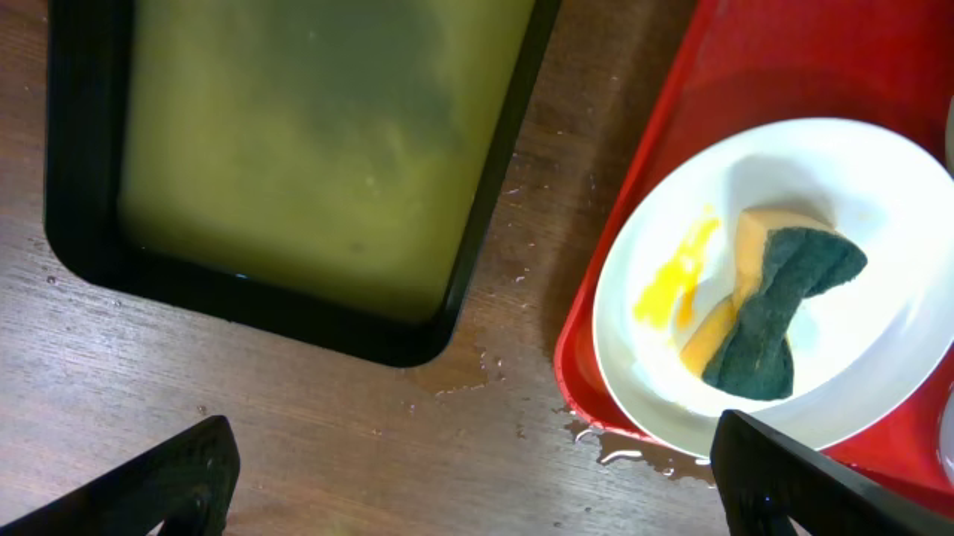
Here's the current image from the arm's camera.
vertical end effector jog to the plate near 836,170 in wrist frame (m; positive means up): +0.012
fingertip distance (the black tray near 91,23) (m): 0.233
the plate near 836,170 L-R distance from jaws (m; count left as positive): -0.177
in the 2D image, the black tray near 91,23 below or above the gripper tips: above
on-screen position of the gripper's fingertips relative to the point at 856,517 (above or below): above
